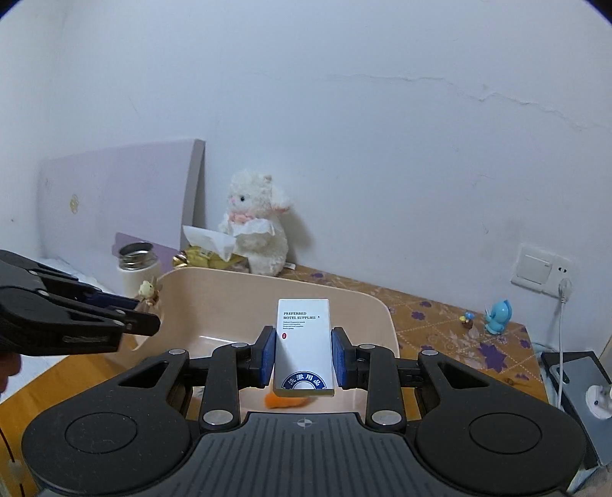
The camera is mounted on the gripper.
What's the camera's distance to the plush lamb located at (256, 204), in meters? 0.541 m
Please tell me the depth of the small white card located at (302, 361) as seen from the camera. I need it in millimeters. 125 mm
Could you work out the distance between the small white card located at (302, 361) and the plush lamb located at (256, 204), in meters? 0.458 m
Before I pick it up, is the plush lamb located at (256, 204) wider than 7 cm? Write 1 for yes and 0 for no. 1
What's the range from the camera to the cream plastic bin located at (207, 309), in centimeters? 39.0 cm
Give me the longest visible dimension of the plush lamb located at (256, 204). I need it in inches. 6.9 in
